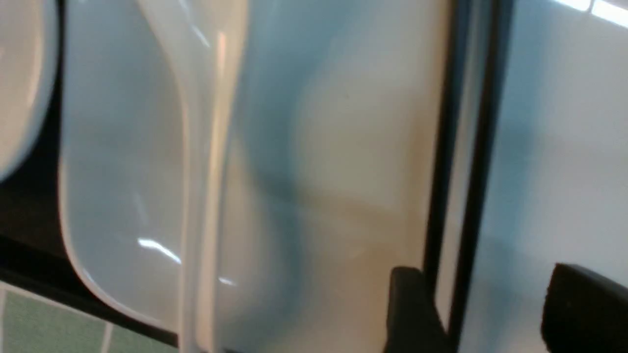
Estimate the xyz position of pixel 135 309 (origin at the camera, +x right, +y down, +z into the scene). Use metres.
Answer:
(-0.066, 0.044, 0.158)

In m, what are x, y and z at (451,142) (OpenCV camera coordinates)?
(0.044, -0.014, 0.152)

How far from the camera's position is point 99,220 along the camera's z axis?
6.00 inches

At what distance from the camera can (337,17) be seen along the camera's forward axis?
144 millimetres

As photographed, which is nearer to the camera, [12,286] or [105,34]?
[105,34]

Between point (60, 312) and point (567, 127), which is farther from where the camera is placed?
point (60, 312)

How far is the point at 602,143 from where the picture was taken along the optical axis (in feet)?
0.484

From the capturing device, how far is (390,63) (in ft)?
0.478

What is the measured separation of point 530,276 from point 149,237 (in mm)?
138

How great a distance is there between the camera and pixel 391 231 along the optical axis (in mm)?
162

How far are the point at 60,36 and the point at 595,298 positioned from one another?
0.533 feet

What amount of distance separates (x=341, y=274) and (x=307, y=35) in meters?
0.086

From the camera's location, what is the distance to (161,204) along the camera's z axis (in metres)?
0.159

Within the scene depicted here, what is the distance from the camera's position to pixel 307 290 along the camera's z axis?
17.0 centimetres

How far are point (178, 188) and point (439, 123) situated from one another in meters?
0.094

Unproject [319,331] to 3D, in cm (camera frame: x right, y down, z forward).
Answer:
(-0.1, 5.7, 17.3)

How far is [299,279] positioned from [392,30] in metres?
0.095

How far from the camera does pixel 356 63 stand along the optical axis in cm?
14.7

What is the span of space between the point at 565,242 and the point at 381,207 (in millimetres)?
66

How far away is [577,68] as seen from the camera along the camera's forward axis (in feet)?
0.465

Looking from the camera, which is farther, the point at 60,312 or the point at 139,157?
the point at 60,312
